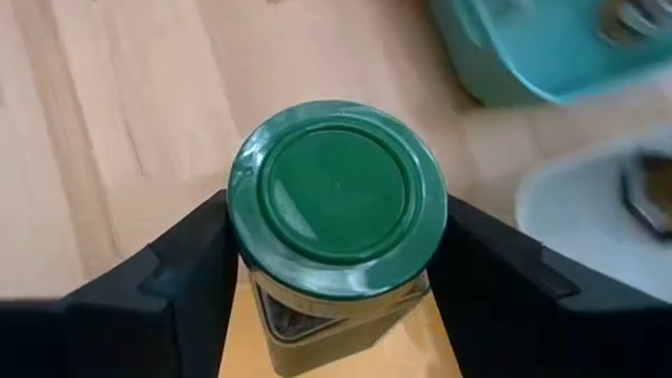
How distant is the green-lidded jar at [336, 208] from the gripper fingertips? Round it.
It's 2 cm.
